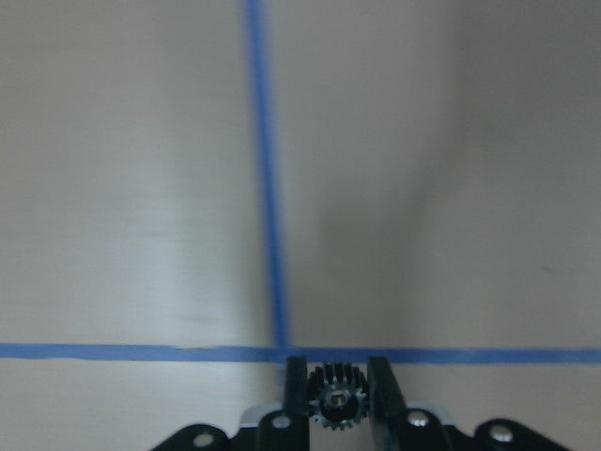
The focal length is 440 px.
The distance from the camera to the point at <411, 26> is 22.8 centimeters.
From the look of it, the point at <12, 274> is 26.5 centimeters from the camera.
The estimated depth of the point at <228, 86> from the camera is 23.8 centimeters.
Between the point at <524, 346> and the point at <361, 400>, the one more in the foreground is the point at <361, 400>.
